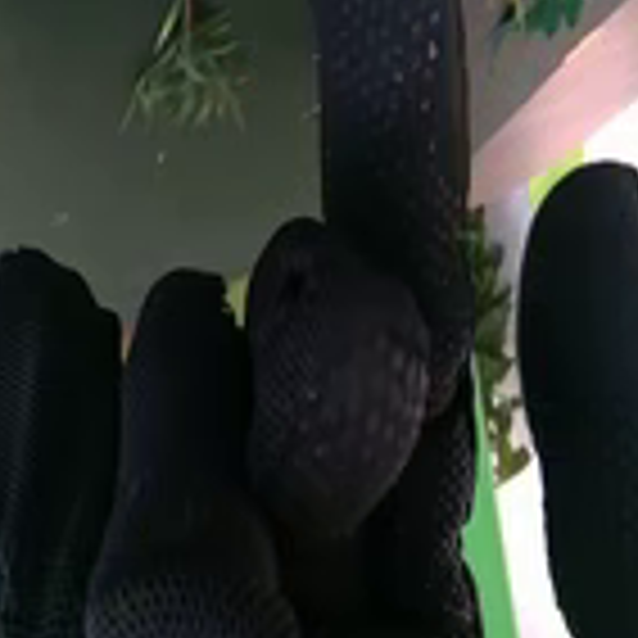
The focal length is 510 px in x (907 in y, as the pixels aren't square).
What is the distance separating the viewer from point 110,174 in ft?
0.54

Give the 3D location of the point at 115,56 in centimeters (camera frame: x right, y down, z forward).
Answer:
(-5.2, -3.8, 12.6)

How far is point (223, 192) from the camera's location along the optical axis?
0.741 ft

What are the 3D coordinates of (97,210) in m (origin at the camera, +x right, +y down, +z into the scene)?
(-0.082, -0.023, 0.180)

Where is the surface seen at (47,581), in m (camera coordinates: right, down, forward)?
(-0.042, 0.023, 0.075)

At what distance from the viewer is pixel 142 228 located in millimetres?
215

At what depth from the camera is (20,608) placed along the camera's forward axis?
0.241 ft

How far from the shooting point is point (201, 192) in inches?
8.43

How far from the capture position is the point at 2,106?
0.12 m

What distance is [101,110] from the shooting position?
13.9 centimetres

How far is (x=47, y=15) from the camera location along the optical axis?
10.5 cm

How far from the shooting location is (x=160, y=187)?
0.19m
